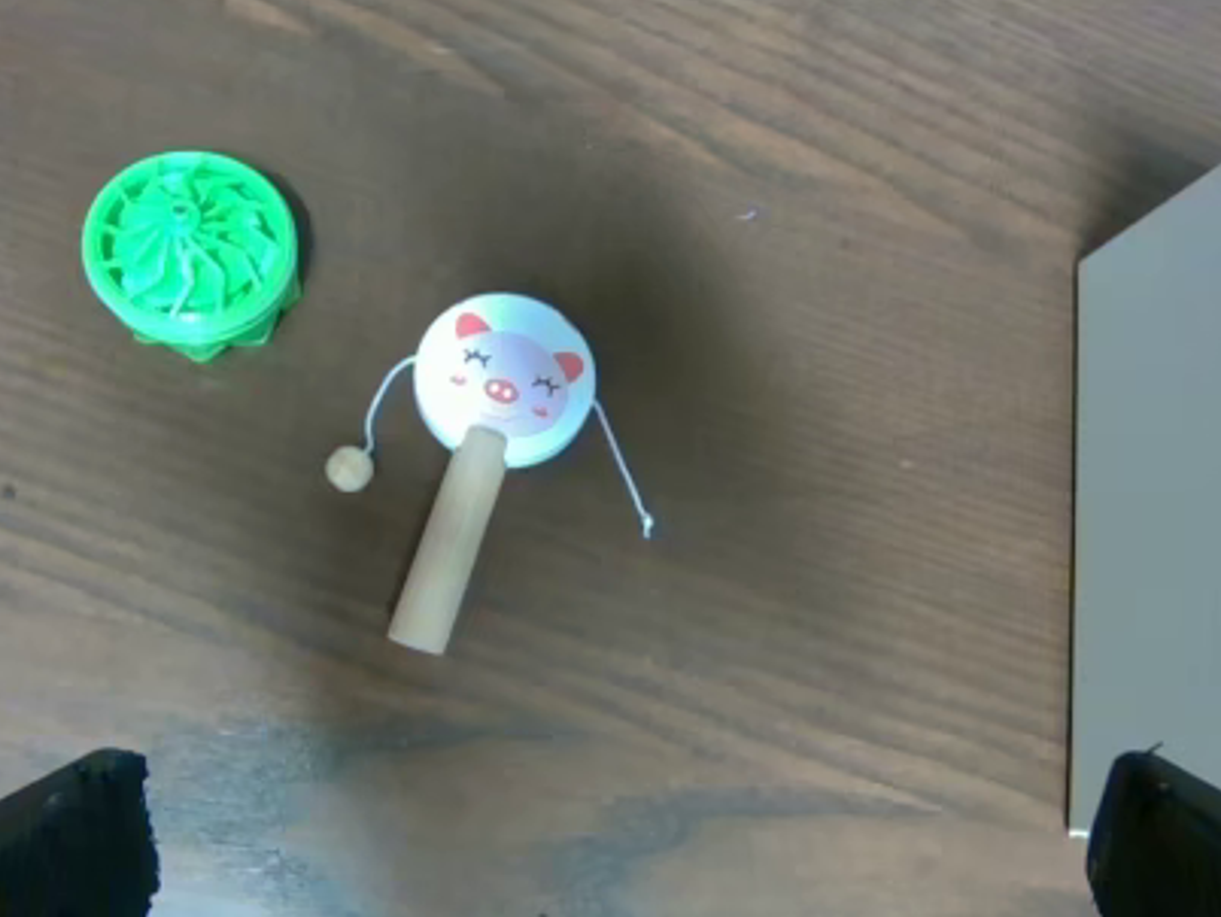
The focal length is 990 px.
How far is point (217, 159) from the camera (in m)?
0.256
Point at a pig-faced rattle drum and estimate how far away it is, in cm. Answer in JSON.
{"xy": [502, 362], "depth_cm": 27.2}
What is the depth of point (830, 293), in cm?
31.3
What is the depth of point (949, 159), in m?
0.337
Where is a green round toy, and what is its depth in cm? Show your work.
Position in the image: (192, 229)
Opposite edges: (83, 256), (296, 256)
Size in pixels = 296 - 83 = 213 px
Physical size ~ 5.1 cm
Depth = focal length * physical size / size in pixels = 990 * 5.1 / 213 = 23.7 cm
